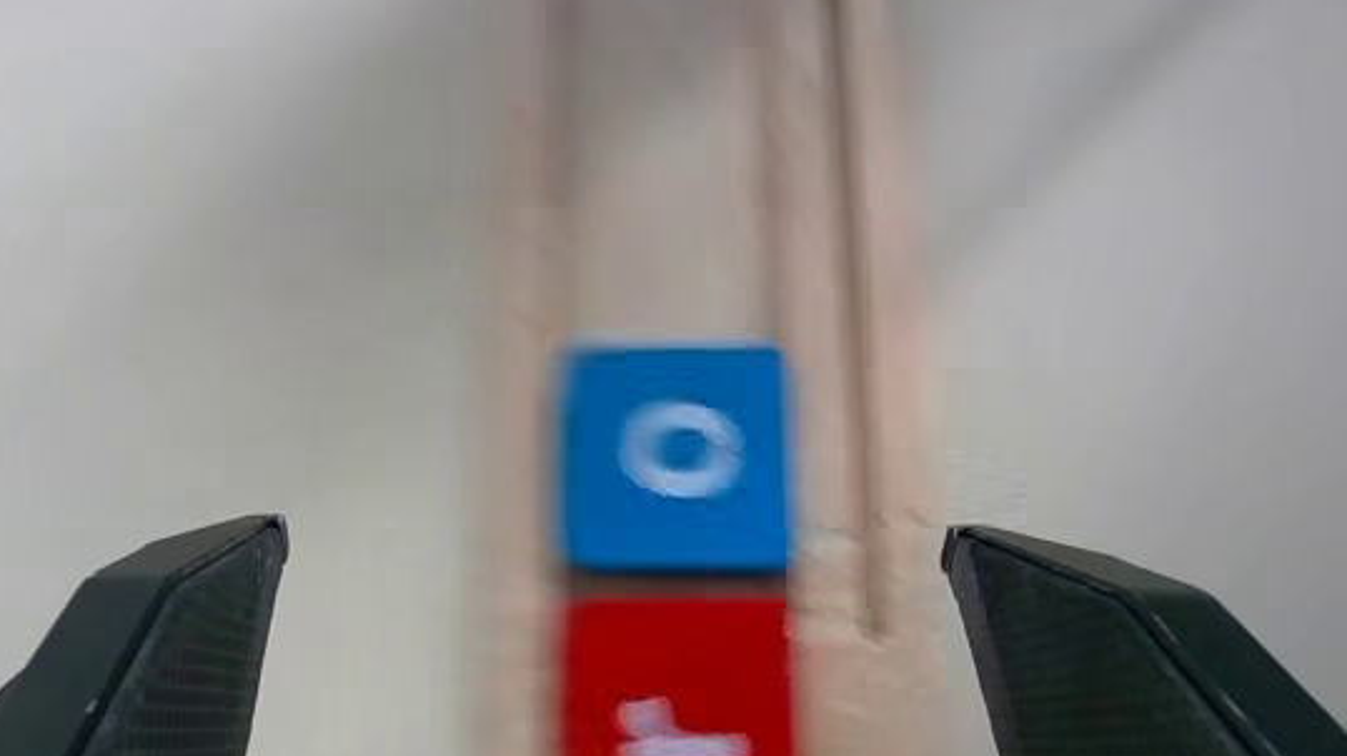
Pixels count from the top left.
How far back from the lens is the blue block?
136mm

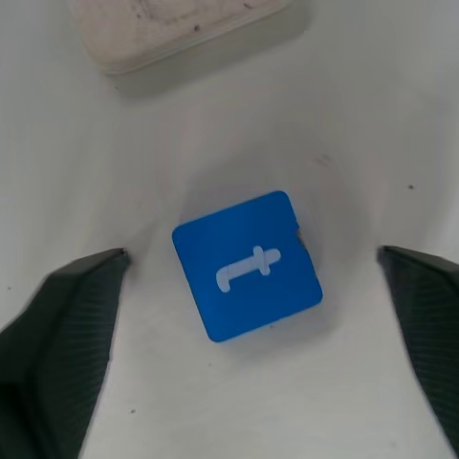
How far back from the lens is the blue block?
92mm

